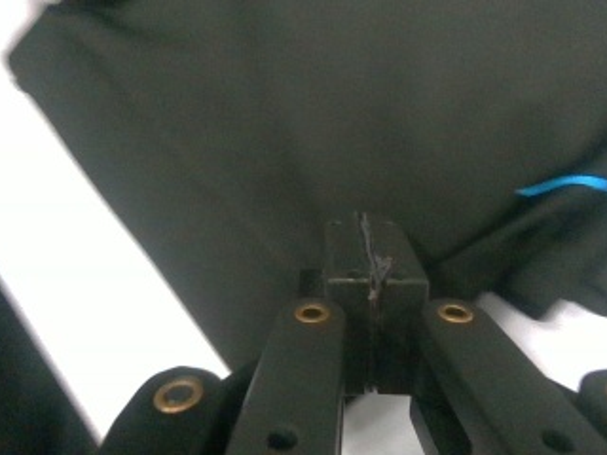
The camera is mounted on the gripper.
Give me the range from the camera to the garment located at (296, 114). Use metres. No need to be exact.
0.13m
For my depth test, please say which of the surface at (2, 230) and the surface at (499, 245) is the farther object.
the surface at (2, 230)
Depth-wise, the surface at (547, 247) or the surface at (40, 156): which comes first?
the surface at (547, 247)
